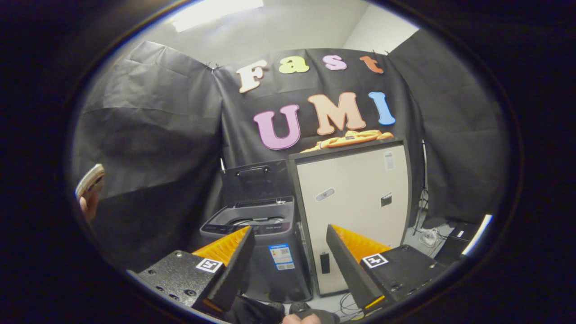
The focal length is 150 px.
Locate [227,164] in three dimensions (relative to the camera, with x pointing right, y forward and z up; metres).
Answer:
(-0.421, 0.904, 0.029)

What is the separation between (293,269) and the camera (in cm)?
35.6

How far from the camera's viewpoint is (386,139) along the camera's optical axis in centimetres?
32.2

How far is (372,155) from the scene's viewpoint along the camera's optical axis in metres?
0.33

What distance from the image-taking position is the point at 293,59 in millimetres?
848

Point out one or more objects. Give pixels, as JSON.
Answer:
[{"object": "phone", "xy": [90, 180]}]

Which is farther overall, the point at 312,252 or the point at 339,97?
the point at 339,97

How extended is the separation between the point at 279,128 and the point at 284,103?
20.0 cm

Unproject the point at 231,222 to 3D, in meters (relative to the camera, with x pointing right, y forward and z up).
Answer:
(-0.283, 0.620, -0.299)

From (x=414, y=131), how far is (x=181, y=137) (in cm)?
146.4

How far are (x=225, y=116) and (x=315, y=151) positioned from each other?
83.5 centimetres

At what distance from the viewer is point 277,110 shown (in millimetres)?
887

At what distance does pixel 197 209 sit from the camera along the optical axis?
63.5 centimetres

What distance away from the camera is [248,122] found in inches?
36.46

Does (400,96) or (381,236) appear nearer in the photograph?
(381,236)

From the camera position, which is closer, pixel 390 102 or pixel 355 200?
pixel 355 200

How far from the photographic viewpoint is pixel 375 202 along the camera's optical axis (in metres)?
0.34

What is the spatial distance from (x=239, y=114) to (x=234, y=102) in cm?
12.4
